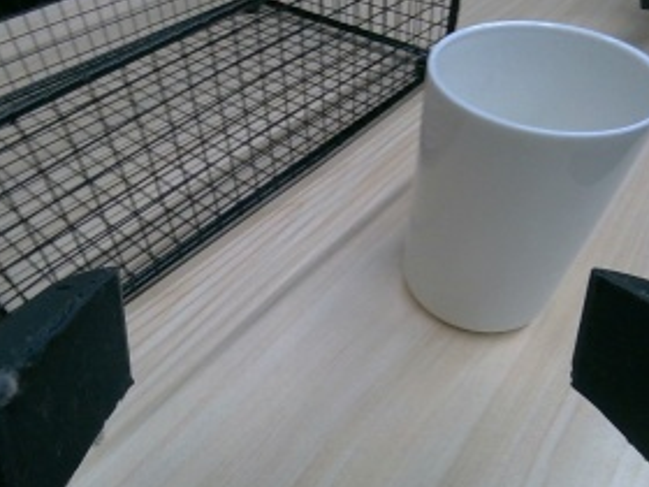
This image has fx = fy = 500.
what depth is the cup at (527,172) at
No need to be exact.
roughly 0.15 m
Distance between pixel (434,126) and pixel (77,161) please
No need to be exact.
roughly 0.22 m
